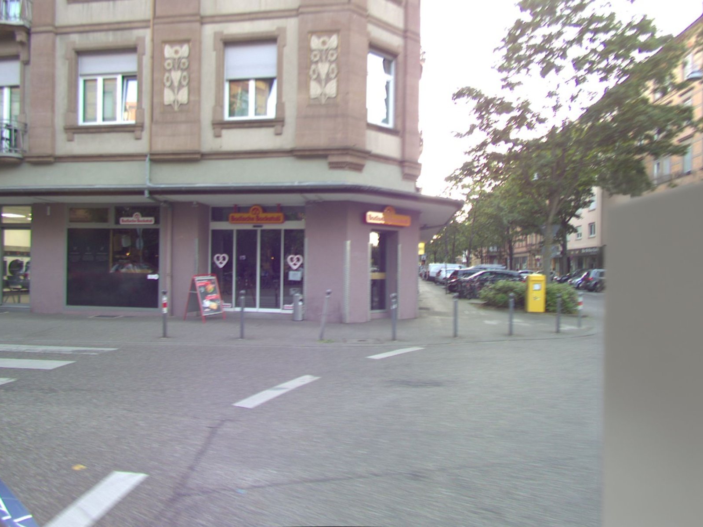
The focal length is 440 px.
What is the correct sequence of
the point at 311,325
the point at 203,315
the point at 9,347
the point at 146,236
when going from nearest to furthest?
the point at 9,347
the point at 311,325
the point at 203,315
the point at 146,236

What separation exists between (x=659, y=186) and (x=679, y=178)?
2.56 m

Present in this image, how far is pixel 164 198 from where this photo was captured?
1081 centimetres

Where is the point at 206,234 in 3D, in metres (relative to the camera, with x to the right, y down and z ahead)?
(-3.95, -0.77, 11.78)

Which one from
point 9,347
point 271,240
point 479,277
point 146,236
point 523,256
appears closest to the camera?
point 9,347

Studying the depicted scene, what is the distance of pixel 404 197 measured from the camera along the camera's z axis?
10587 mm

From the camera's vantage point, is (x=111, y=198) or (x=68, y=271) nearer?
(x=111, y=198)

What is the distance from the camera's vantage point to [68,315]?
11503mm

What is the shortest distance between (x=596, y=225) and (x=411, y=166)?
43.5m

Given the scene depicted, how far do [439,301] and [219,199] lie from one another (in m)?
11.2

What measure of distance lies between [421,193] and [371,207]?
134 cm

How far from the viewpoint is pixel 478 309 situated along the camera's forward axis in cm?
1549

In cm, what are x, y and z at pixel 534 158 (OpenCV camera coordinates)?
(591, -330, 1437)

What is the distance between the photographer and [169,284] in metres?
11.2

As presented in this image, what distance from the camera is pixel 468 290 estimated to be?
80.5ft

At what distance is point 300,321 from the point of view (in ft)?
35.1

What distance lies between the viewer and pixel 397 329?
10069 mm

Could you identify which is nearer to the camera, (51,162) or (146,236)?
(51,162)

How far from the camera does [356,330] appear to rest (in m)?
9.87

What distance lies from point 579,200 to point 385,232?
118 ft

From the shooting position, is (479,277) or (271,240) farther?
(271,240)

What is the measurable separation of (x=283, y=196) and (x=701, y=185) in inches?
1315

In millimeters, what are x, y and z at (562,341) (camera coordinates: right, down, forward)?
(4387, 1585, 9316)
